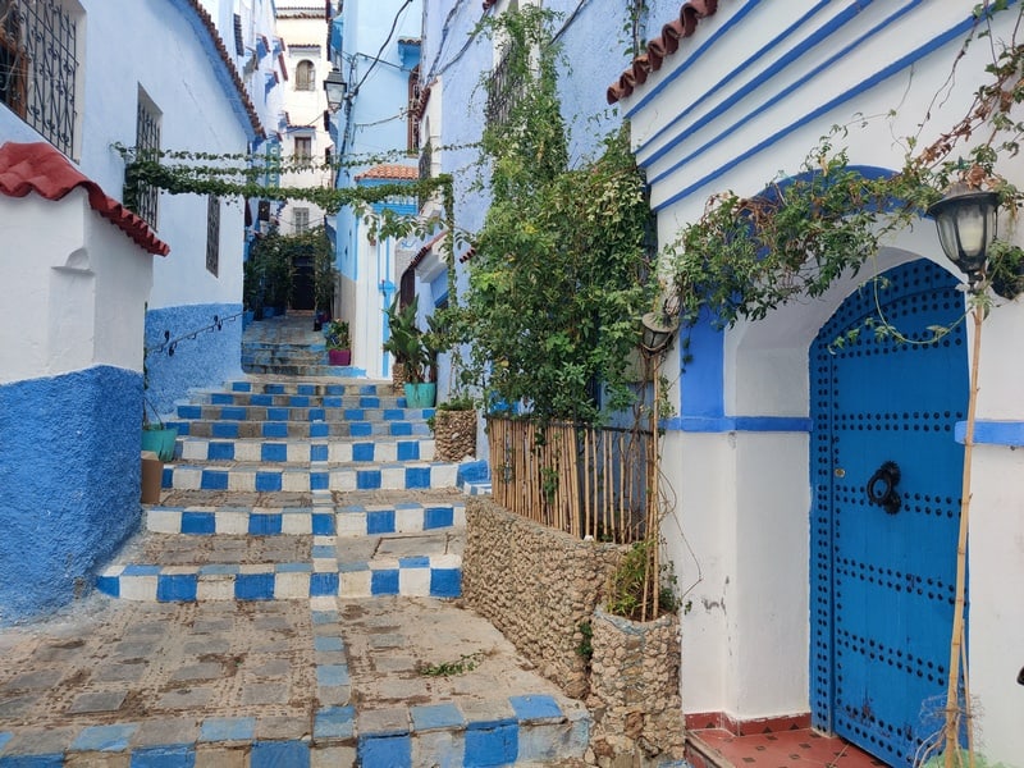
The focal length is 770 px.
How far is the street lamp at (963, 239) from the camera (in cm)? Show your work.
Edge pixels: (969, 186), (969, 283)
Actual size ≈ 28.3 cm
Size in pixels = 283 - 186 = 97 px
Depth = focal length · actual size / size in pixels = 770 · 28.3 / 97 = 224.6 cm
